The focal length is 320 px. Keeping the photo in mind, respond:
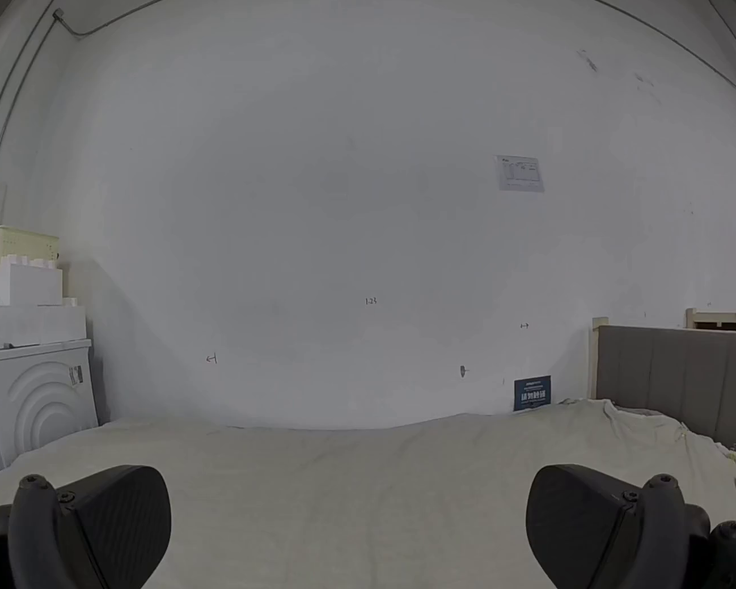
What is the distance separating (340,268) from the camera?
1.19m

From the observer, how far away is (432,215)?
1208mm

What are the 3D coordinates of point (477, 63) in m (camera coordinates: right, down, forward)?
(0.547, -1.124, 1.254)

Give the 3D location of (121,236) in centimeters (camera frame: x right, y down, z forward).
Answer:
(-113.8, -28.5, 119.0)

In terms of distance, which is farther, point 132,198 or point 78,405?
point 132,198

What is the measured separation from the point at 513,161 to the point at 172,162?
4.946ft

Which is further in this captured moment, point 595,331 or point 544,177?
point 544,177

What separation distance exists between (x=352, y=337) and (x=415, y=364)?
25.6 centimetres

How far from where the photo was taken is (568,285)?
3.939 feet

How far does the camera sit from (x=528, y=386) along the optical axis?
1171 millimetres

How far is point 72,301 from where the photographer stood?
102.3cm

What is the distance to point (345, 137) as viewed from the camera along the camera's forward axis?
122.0cm

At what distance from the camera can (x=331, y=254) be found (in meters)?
1.19

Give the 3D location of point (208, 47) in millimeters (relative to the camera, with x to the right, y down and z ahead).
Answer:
(-819, -1340, 1249)

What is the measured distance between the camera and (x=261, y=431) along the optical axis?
3.389 ft

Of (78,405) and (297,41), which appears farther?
(297,41)

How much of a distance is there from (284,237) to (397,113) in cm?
70.9

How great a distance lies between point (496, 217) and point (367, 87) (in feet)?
2.58

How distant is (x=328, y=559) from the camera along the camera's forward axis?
0.41 metres

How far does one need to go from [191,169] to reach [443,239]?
1115 millimetres

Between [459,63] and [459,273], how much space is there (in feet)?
3.39
